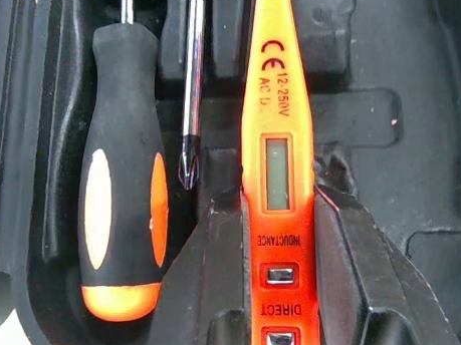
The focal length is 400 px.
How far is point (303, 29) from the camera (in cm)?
10.9
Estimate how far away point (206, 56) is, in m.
0.114
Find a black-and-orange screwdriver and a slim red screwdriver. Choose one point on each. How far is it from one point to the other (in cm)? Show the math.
Black-and-orange screwdriver: pixel (121, 229), depth ≈ 9.9 cm
Slim red screwdriver: pixel (276, 127), depth ≈ 9.0 cm
Offset in the image plane ≈ 4.5 cm
Depth offset = 9.9 − 9.0 = 0.9 cm
Distance = √(offset in the image plane² + depth offset²) = √(4.5² + 0.9²) = 4.6 cm
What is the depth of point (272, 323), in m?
0.089
